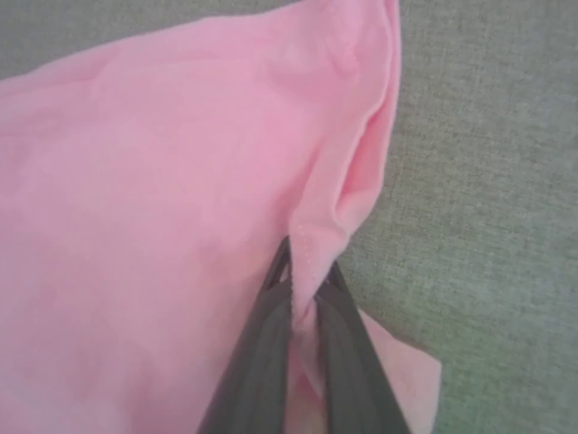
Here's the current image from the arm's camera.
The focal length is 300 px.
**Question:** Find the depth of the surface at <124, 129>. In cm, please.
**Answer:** approximately 11.3 centimetres

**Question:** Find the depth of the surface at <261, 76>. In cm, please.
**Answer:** approximately 10.7 centimetres

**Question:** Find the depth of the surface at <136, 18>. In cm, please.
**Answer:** approximately 12.7 centimetres

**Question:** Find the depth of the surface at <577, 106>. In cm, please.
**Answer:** approximately 9.3 centimetres

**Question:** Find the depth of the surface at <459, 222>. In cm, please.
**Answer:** approximately 9.5 centimetres

